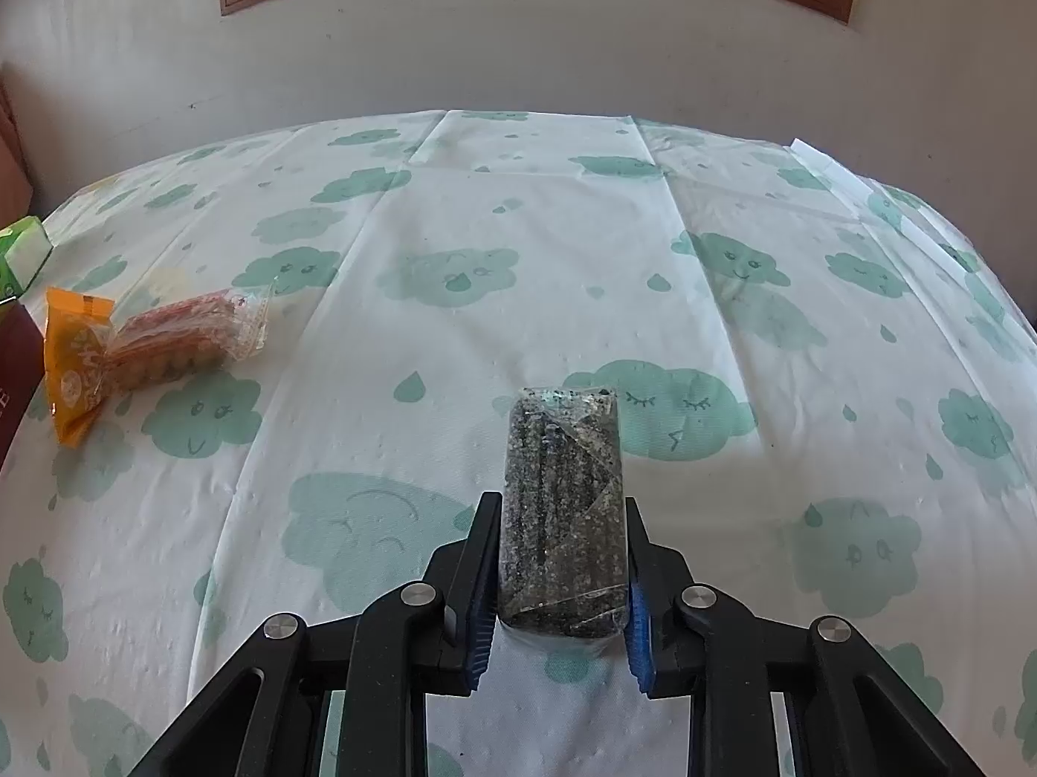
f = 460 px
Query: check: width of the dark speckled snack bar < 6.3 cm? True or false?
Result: True.
